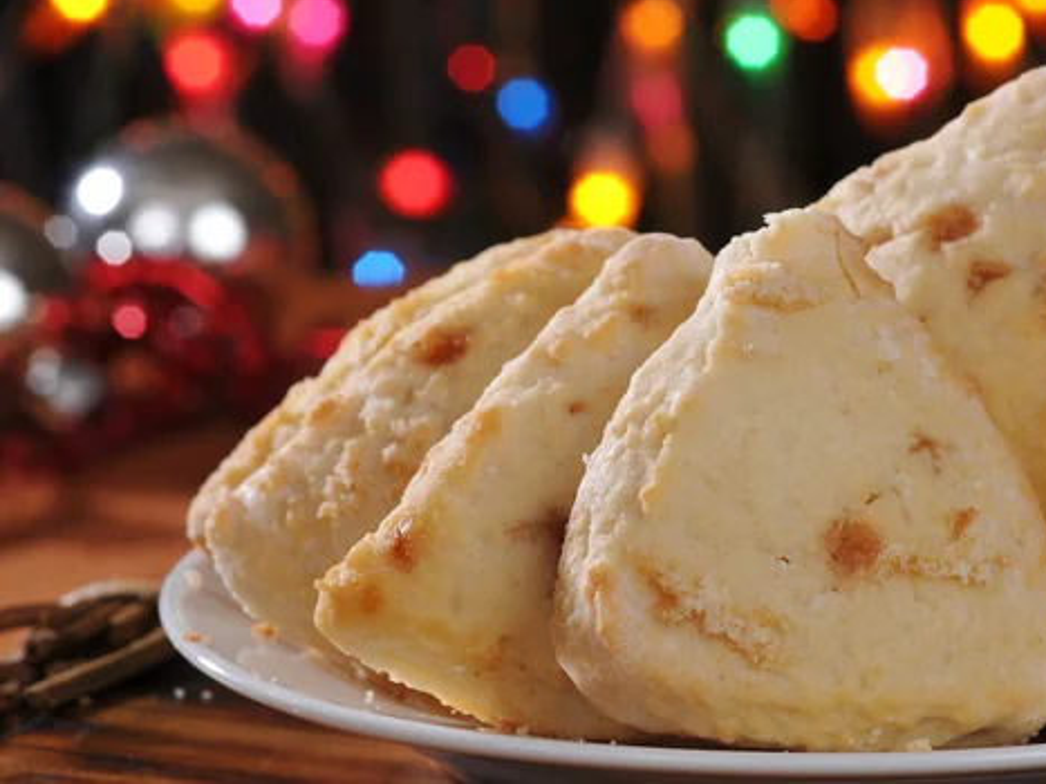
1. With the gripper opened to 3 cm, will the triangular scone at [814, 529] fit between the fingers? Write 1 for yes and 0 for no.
0
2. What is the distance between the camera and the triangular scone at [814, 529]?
34.8 cm
